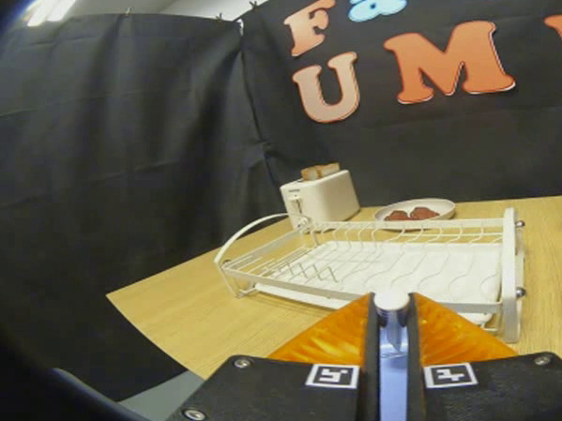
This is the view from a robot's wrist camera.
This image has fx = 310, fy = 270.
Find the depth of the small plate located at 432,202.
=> I'd say 71.0 centimetres.
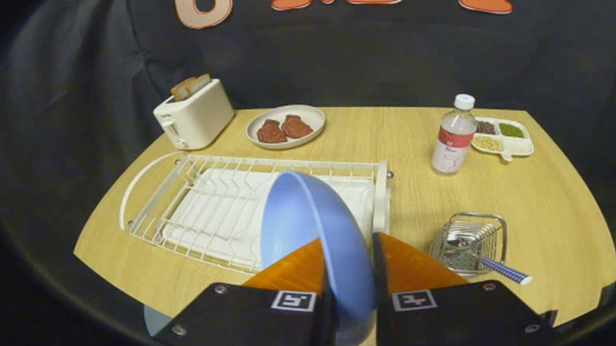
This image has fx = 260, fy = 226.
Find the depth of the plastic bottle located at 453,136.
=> I'd say 36.4 centimetres.
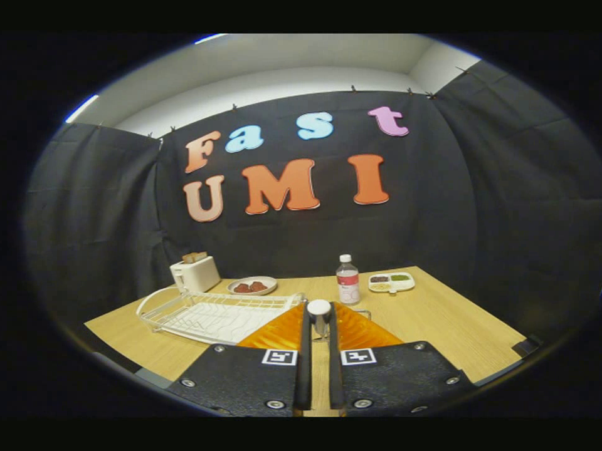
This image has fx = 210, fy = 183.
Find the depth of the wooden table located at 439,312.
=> I'd say 40.0 centimetres.
